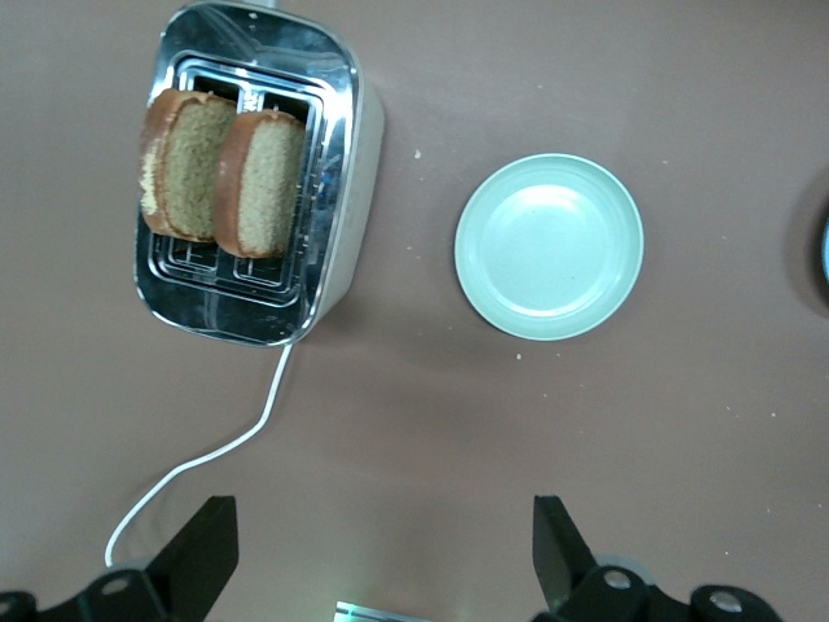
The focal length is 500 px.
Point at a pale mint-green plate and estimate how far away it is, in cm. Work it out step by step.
Location: (551, 239)
Opposite edges: (455, 247), (643, 247)
Apparent span = 643 - 455 = 188 px
True span: about 19.9 cm
Depth = focal length * true span / apparent span = 500 * 19.9 / 188 = 52.9 cm
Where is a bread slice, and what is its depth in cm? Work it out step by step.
Location: (188, 123)
Opposite edges: (169, 235), (194, 92)
Apparent span = sqrt((194 - 169)^2 + (235 - 92)^2) = 145 px
True span: about 9.9 cm
Depth = focal length * true span / apparent span = 500 * 9.9 / 145 = 34.1 cm
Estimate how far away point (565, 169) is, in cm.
52.2
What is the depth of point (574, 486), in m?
0.62
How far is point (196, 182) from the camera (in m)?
0.36
